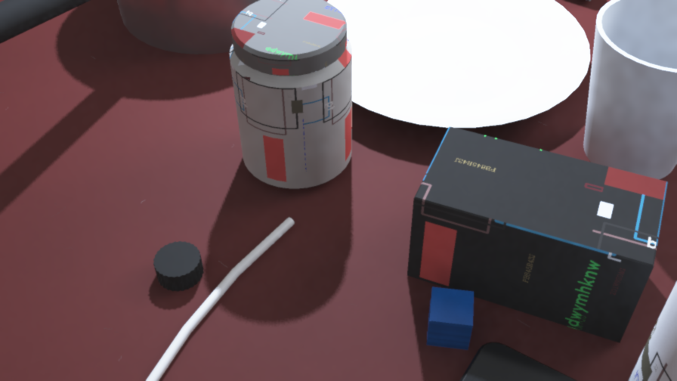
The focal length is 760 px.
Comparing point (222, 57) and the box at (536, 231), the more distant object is point (222, 57).
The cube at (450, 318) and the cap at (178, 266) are 16.2 centimeters apart.
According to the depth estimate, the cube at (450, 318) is 40.8 centimeters from the camera.
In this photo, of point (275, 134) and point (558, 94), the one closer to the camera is point (275, 134).
